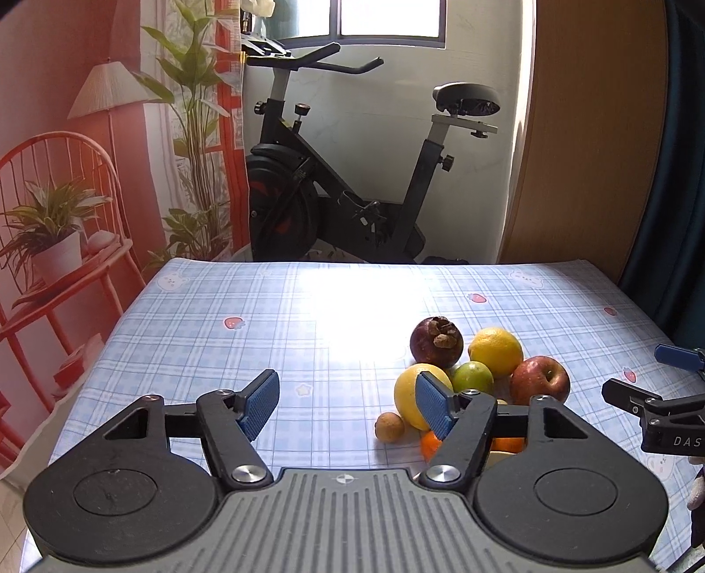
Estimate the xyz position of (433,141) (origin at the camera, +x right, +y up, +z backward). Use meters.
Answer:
(0.266, 0.477, -0.899)

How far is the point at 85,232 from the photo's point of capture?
0.591 m

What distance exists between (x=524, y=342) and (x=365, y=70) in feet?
3.636

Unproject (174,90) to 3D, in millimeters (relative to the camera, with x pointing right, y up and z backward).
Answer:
(-477, 577, -688)

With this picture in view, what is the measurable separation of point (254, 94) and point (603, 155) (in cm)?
134.0

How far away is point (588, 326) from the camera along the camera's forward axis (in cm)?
41.8

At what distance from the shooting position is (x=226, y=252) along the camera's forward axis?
1.115 metres

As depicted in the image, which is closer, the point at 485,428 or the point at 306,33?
the point at 485,428

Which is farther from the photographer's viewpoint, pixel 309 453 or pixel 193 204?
pixel 193 204

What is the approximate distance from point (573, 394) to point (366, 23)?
1567 millimetres

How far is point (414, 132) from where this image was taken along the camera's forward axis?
118.5cm

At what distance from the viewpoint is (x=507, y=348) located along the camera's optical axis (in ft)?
1.051

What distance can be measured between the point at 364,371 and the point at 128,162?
30.36 inches

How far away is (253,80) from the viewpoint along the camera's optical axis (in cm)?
121.0

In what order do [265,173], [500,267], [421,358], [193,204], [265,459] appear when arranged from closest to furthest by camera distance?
[265,459] → [421,358] → [500,267] → [193,204] → [265,173]

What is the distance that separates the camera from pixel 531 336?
1.328 feet

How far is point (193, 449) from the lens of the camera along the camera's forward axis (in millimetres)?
265
